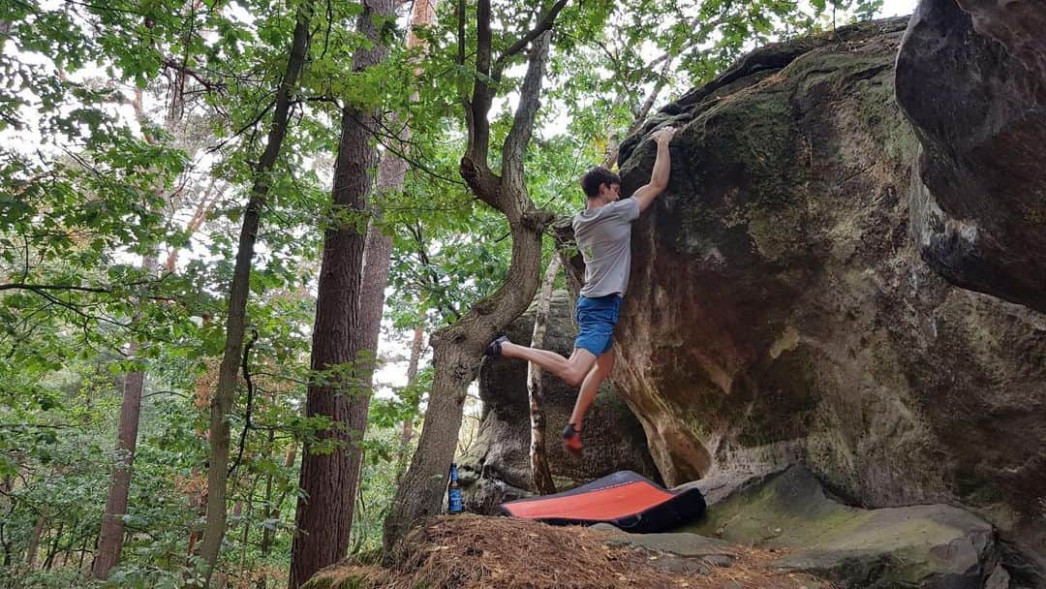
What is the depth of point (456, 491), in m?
4.094
